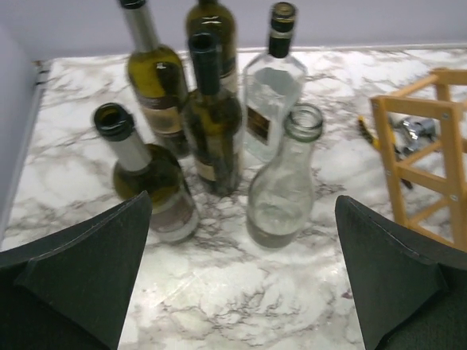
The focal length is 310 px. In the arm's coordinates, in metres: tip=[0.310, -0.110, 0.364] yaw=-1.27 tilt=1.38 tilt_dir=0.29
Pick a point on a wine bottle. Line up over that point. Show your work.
Wine bottle: at (145, 167)
Where the gripper would land: (239, 291)
Offset right in the image: about -0.093 m
Offset up in the image: about 0.085 m
Image right, in the arm's axes = (cos(yaw), sin(yaw)) = (cos(-1.27), sin(-1.27)) = (0.296, -0.955)
Image up, in the arm's axes = (-sin(yaw), cos(yaw)) = (0.955, 0.296)
Move = offset right * image right + offset up * image up = -0.093 * (0.296, -0.955) + 0.085 * (0.955, 0.296) = (0.054, 0.114) m
Goal = tip + move = (0.310, -0.110) + (0.054, 0.114) = (0.364, 0.004) m
Distance to move = sqrt(0.054^2 + 0.114^2) = 0.126 m
Lined up before the move (within 0.02 m)? 0.126 >= 0.02, so no
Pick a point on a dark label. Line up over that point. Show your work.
Dark label: at (258, 125)
Where the gripper would land: (239, 291)
Offset right in the image: about 0.023 m
Offset up in the image: about 0.216 m
Image right, in the arm's axes = (cos(yaw), sin(yaw)) = (cos(-1.27), sin(-1.27)) = (0.296, -0.955)
Image up, in the arm's axes = (-sin(yaw), cos(yaw)) = (0.955, 0.296)
Move = offset right * image right + offset up * image up = 0.023 * (0.296, -0.955) + 0.216 * (0.955, 0.296) = (0.213, 0.042) m
Goal = tip + move = (0.310, -0.110) + (0.213, 0.042) = (0.523, -0.068) m
Distance to move = sqrt(0.213^2 + 0.042^2) = 0.217 m
Lined up before the move (within 0.02 m)? 0.217 >= 0.02, so no
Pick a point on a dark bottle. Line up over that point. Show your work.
Dark bottle: at (212, 111)
Where the gripper would land: (239, 291)
Offset right in the image: about -0.035 m
Offset up in the image: about 0.161 m
Image right, in the arm's axes = (cos(yaw), sin(yaw)) = (cos(-1.27), sin(-1.27)) = (0.296, -0.955)
Image up, in the arm's axes = (-sin(yaw), cos(yaw)) = (0.955, 0.296)
Move = offset right * image right + offset up * image up = -0.035 * (0.296, -0.955) + 0.161 * (0.955, 0.296) = (0.143, 0.081) m
Goal = tip + move = (0.310, -0.110) + (0.143, 0.081) = (0.453, -0.029) m
Distance to move = sqrt(0.143^2 + 0.081^2) = 0.164 m
Lined up before the move (within 0.02 m)? 0.164 >= 0.02, so no
